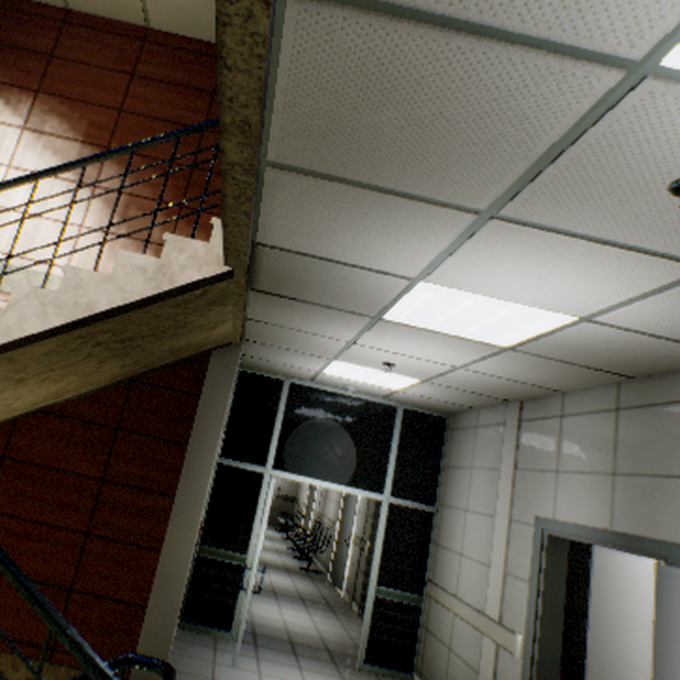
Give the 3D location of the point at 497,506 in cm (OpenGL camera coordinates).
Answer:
(157, -168, -664)

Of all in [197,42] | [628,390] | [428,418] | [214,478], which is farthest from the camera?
[428,418]

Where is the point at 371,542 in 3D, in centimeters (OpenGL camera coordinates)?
(49, -356, -1129)

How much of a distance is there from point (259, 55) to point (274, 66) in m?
0.20

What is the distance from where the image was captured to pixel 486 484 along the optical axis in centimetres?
707

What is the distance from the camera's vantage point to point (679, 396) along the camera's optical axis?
4382mm

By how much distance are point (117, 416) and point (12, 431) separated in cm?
103

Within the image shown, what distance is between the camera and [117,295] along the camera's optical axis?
3532mm

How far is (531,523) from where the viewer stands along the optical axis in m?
5.97

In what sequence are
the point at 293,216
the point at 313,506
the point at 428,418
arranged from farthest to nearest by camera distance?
1. the point at 313,506
2. the point at 428,418
3. the point at 293,216

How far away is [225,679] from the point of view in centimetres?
627

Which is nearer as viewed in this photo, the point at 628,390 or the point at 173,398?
the point at 628,390

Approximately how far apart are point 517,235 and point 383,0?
1467 millimetres

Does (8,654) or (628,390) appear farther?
(8,654)

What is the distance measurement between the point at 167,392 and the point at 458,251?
3977 mm

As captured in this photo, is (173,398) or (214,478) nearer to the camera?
(173,398)

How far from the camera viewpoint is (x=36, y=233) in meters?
6.13

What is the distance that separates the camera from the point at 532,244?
9.28ft

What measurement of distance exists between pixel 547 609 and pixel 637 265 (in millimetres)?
3749

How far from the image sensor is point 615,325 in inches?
146

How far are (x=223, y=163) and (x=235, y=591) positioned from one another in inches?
262

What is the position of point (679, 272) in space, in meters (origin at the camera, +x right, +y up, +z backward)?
(1.49, 0.32, -2.86)

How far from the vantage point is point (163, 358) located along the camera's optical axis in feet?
18.5
